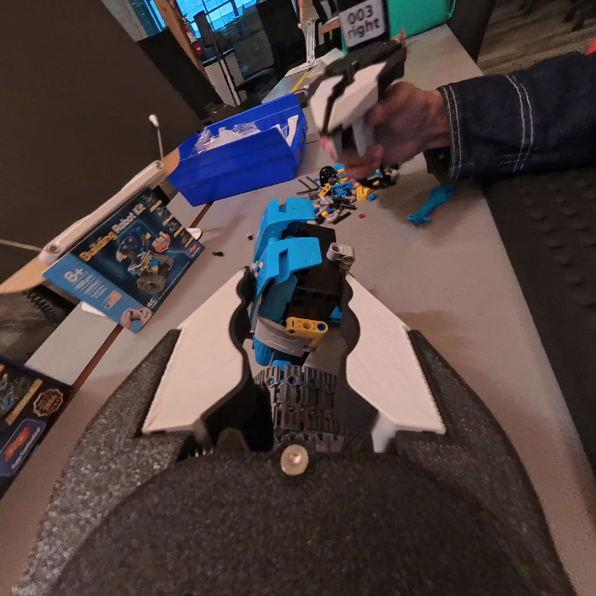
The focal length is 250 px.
Quick one: the surface at (103, 20) nearer the lens than the surface at (446, 337)?
A) No B) Yes
A)
How far away from the viewer does the surface at (444, 73) sit?
A) 0.322 metres B) 1.224 metres C) 2.389 metres D) 0.628 metres
D)
how far away is the surface at (434, 247) from the camera in this shot
A) 0.289 metres B) 0.138 metres
A)
Estimate the distance that separates the surface at (378, 60) and the surface at (300, 413).
A) 1.232 metres B) 0.156 metres C) 0.619 metres D) 0.311 metres
D)
Which one is more in the foreground, the surface at (378, 60) or the surface at (300, 413)?
A) the surface at (378, 60) B) the surface at (300, 413)
B)
